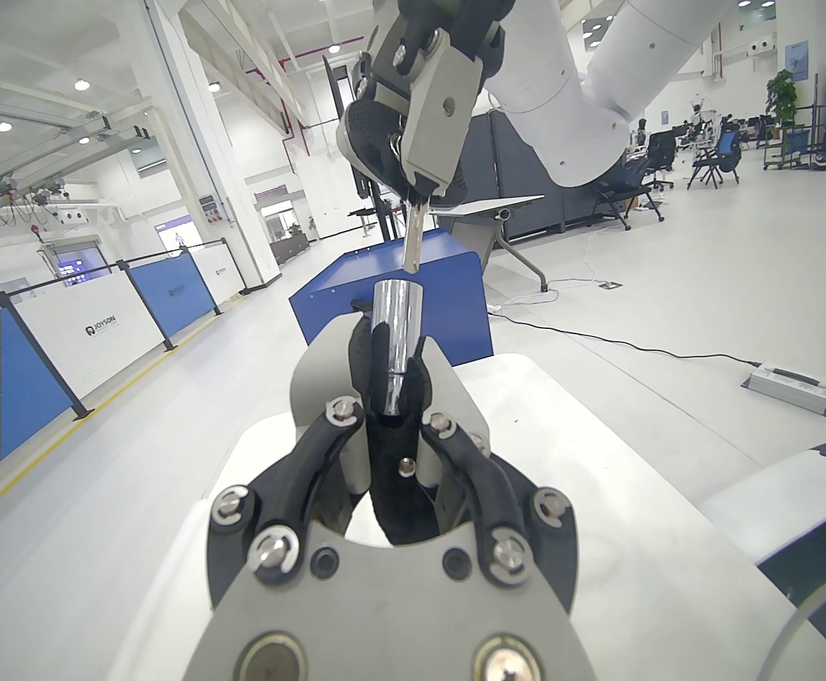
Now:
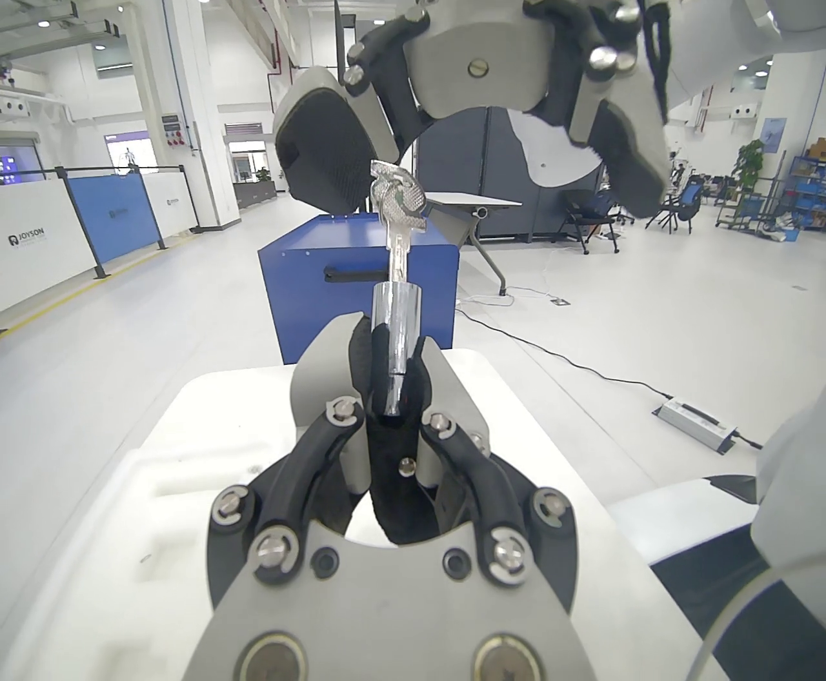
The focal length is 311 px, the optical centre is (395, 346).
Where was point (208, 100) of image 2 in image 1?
[236, 176]
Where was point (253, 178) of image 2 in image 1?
[286, 235]
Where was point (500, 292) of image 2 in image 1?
[542, 289]
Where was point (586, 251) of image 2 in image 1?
[627, 227]
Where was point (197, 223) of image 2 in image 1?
[244, 285]
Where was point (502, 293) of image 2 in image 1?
[544, 289]
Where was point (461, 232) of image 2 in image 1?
[488, 238]
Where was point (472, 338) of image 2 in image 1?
[519, 342]
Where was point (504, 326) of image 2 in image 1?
[553, 323]
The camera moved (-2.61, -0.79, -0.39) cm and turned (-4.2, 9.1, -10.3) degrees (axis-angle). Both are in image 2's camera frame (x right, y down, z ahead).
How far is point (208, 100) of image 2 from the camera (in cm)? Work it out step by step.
Match in image 1: (236, 176)
Lens distortion: too large to triangulate
Estimated depth ≈ 466.0 cm
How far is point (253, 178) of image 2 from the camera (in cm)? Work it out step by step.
Match in image 1: (286, 235)
Lens distortion: small
With the camera's turn undone = (286, 235) rotated by (4.2, -9.1, 10.3) degrees = (249, 175)
Shift in x = 249 - 253 = -4 px, too small to triangulate
Estimated depth ≈ 662.8 cm
